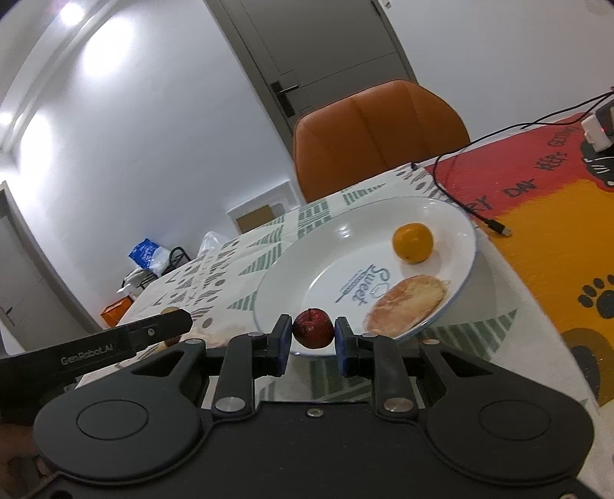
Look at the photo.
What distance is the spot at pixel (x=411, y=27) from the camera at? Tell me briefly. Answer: The depth is 109.2 centimetres.
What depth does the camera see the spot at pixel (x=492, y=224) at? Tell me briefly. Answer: Approximately 24.1 centimetres.
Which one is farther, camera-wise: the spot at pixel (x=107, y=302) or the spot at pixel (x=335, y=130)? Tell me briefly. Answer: The spot at pixel (x=107, y=302) is further away.
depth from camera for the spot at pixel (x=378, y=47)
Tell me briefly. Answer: It's about 130.5 centimetres away.
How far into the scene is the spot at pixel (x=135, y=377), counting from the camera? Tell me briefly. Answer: Its depth is about 5.9 centimetres.
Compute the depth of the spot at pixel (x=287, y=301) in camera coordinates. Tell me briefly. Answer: Roughly 27.1 centimetres.
